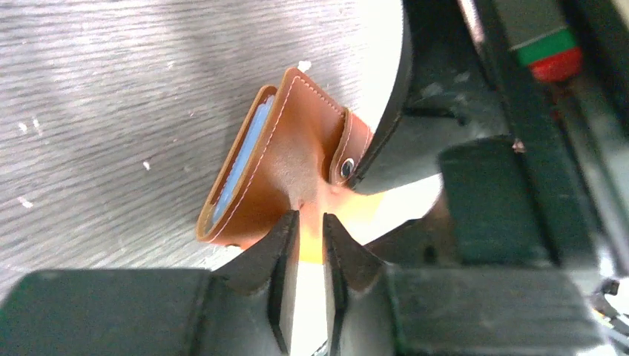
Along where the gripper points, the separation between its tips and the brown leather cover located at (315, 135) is 2.7 cm.
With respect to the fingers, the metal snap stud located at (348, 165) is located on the right.
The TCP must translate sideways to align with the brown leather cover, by 0.3 cm to the right.
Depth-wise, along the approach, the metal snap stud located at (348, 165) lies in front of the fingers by 2.7 cm.
